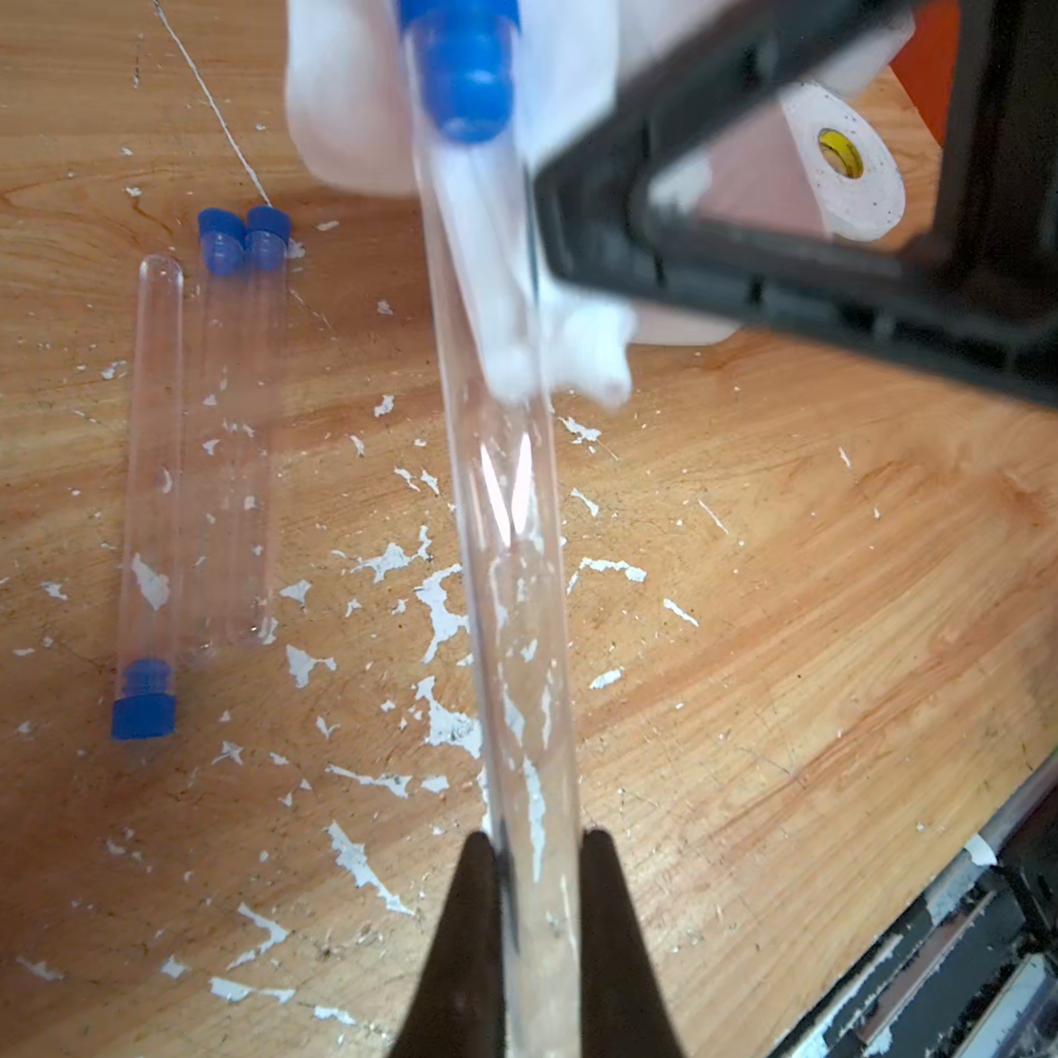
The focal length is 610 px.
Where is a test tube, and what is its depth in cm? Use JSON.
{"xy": [147, 642], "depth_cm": 18.6}
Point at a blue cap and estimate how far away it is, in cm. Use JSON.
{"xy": [447, 57], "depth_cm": 8.4}
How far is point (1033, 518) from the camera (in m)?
0.393
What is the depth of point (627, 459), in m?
0.286
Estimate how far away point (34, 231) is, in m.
0.218
